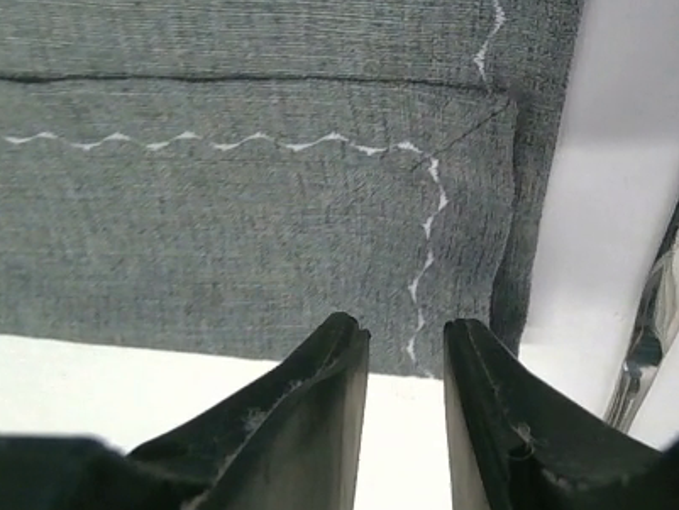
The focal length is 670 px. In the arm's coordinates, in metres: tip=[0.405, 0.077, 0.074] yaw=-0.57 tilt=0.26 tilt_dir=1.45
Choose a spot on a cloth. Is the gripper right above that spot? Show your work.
Cloth: at (217, 92)
Spot straight below the gripper: (427, 191)
Offset right in the image ≈ -0.057 m
Offset up in the image ≈ 0.028 m
Image right, in the arm's axes = (cos(yaw), sin(yaw)) = (cos(-0.57), sin(-0.57)) = (0.842, -0.540)
Image up, in the arm's axes = (-sin(yaw), cos(yaw)) = (0.540, 0.842)
Move = offset right × image right + offset up × image up = -0.057 × (0.842, -0.540) + 0.028 × (0.540, 0.842) = (-0.033, 0.054) m
Goal = tip + move = (0.405, 0.077) + (-0.033, 0.054) = (0.372, 0.131) m
Length of the move = √((-0.033)² + 0.054²) = 0.063 m
Lined up (within 0.02 m)? 0.063 ≥ 0.02, so no
